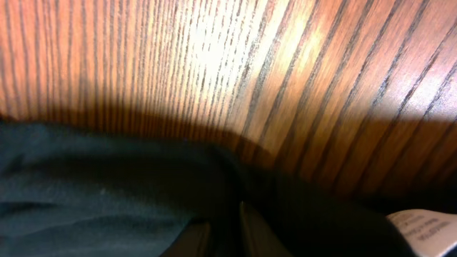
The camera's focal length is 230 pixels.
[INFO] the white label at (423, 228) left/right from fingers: 73 millimetres to the right
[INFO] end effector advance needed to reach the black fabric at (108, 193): 20 millimetres
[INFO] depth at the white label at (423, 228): 85 millimetres
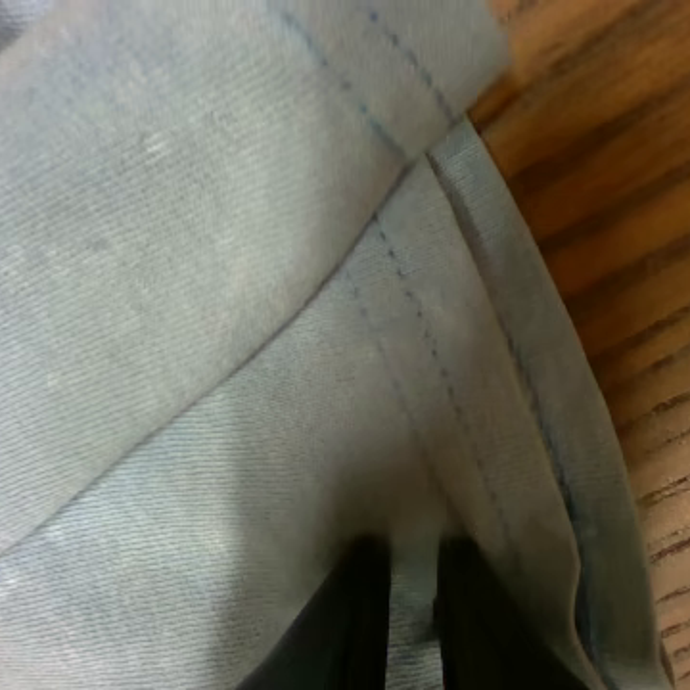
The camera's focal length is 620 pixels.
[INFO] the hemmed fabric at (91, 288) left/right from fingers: 42 millimetres to the left
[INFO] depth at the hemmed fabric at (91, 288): 81 millimetres
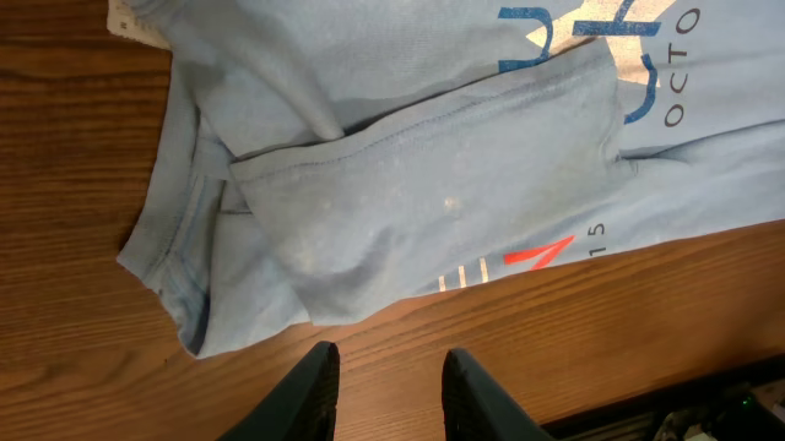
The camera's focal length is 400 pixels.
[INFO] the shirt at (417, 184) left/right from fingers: 13 millimetres to the right
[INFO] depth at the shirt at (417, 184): 205 millimetres
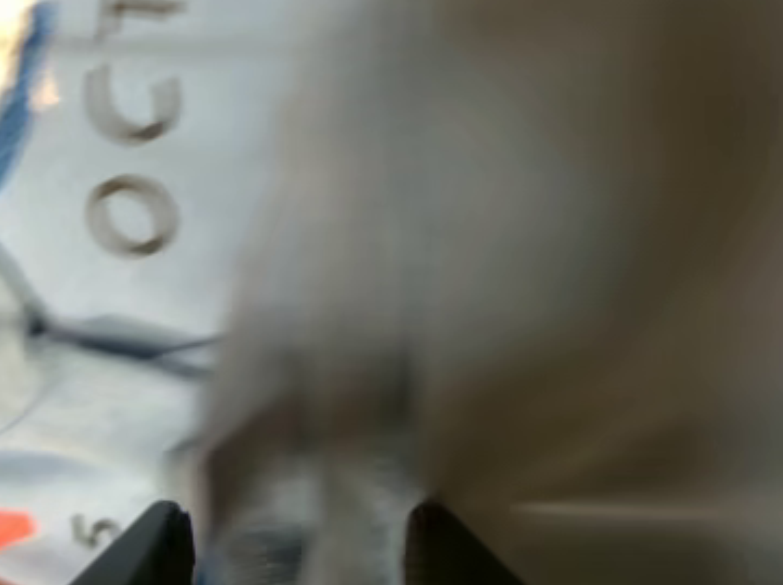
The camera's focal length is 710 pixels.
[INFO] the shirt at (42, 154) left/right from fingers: 44 millimetres to the left
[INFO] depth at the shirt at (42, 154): 123 millimetres
